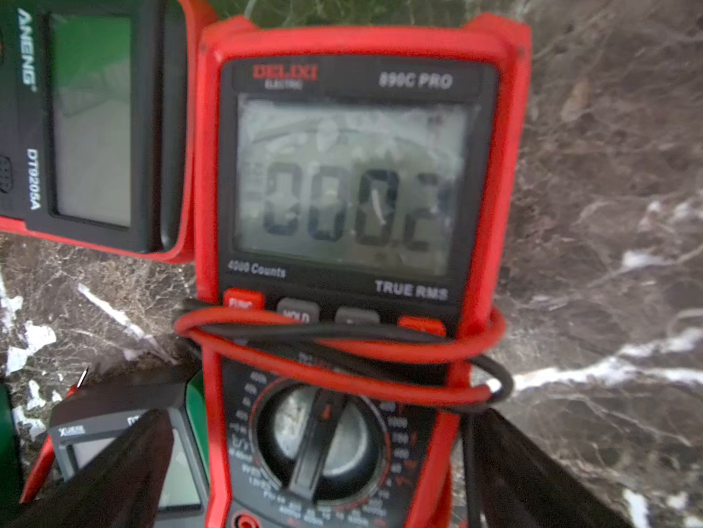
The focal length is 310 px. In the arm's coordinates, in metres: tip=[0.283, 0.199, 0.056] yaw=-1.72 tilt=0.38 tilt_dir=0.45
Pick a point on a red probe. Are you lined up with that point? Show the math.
Red probe: at (42, 466)
Where the gripper would land: (319, 428)
Offset right in the picture ≈ -0.170 m
Offset up in the picture ≈ -0.079 m
Picture right, in the arm's axes = (cos(yaw), sin(yaw)) = (cos(-1.72), sin(-1.72)) = (-0.149, -0.989)
Picture up, in the arm's axes = (-sin(yaw), cos(yaw)) = (0.989, -0.149)
Move = offset right × picture right + offset up × picture up = -0.170 × (-0.149, -0.989) + (-0.079) × (0.989, -0.149) = (-0.053, 0.180) m
New position = tip + move = (0.283, 0.199) + (-0.053, 0.180) = (0.230, 0.379) m
Length of the move = √((-0.053)² + 0.180²) = 0.188 m
Lined up (within 0.02 m)? 0.188 ≥ 0.02, so no
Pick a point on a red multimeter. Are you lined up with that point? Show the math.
Red multimeter: at (360, 127)
Where the gripper would land: (319, 428)
Offset right in the picture ≈ 0.011 m
Offset up in the picture ≈ 0.080 m
Picture right, in the arm's axes = (cos(yaw), sin(yaw)) = (cos(-1.72), sin(-1.72)) = (-0.149, -0.989)
Picture up, in the arm's axes = (-sin(yaw), cos(yaw)) = (0.989, -0.149)
Move = offset right × picture right + offset up × picture up = 0.011 × (-0.149, -0.989) + 0.080 × (0.989, -0.149) = (0.077, -0.023) m
New position = tip + move = (0.283, 0.199) + (0.077, -0.023) = (0.360, 0.176) m
Length of the move = √(0.077² + (-0.023)²) = 0.080 m
Lined up (within 0.02 m)? 0.080 ≥ 0.02, so no
